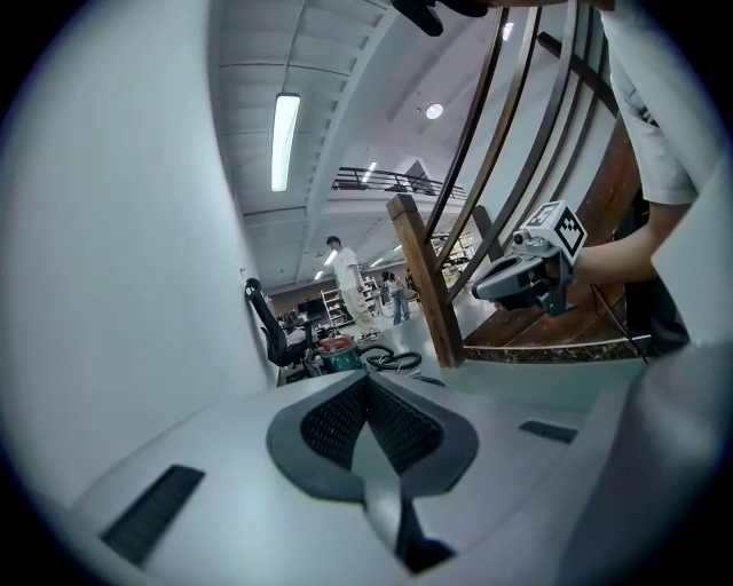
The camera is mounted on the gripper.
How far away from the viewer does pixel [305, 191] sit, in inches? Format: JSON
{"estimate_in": 102.4}
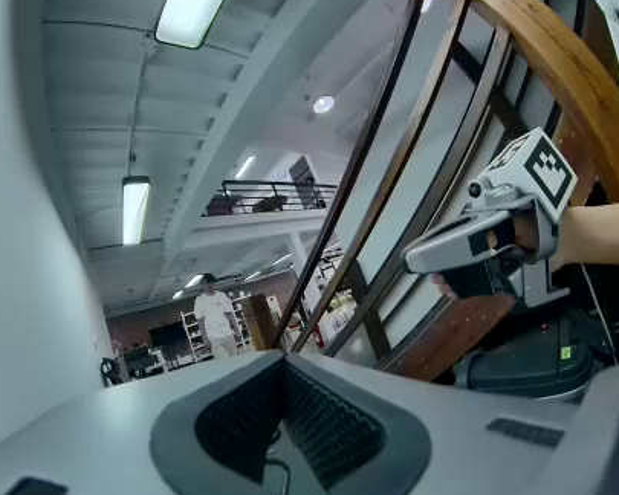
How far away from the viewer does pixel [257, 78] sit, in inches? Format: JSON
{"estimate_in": 45.2}
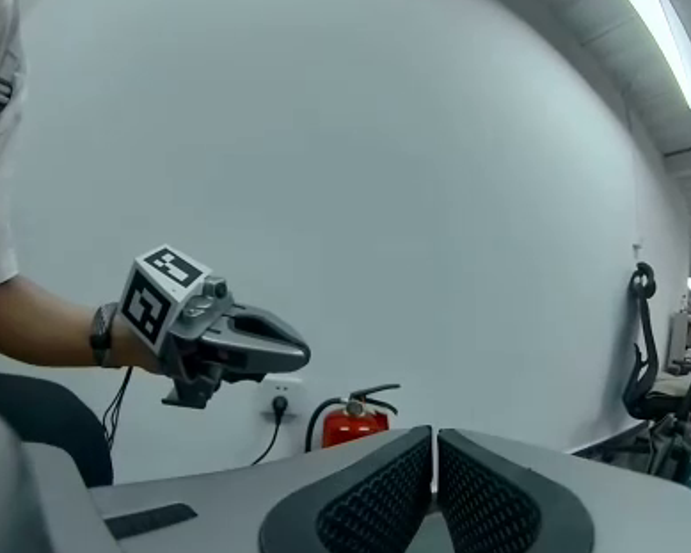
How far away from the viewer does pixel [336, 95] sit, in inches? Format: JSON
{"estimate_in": 26.6}
